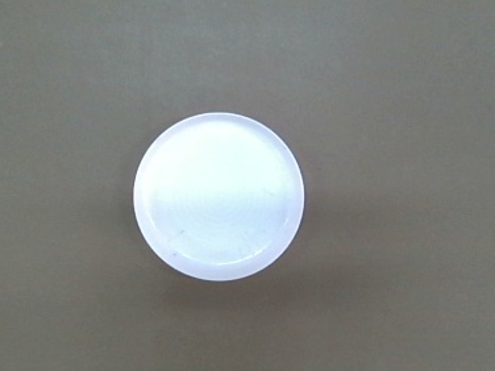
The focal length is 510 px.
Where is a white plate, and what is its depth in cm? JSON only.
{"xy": [220, 183], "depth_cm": 55.6}
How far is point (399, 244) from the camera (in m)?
0.578
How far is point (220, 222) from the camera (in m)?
0.564
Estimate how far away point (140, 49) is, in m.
0.538
